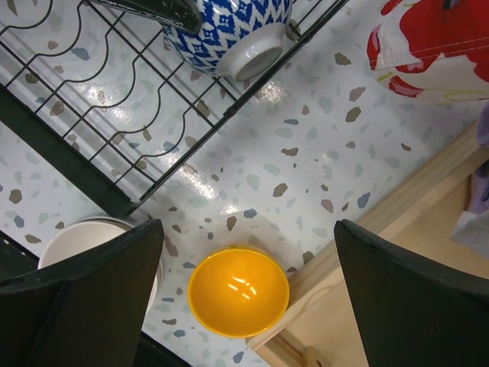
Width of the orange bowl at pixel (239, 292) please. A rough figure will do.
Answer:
About 0.11 m.
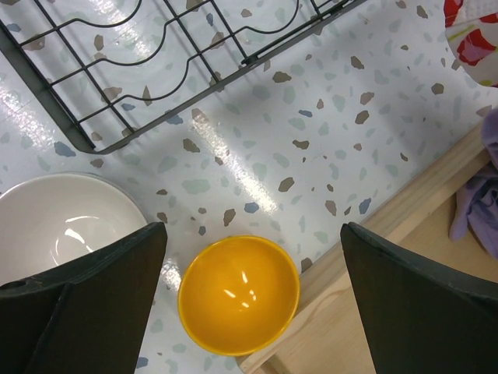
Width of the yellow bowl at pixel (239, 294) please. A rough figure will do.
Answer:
About 0.11 m.
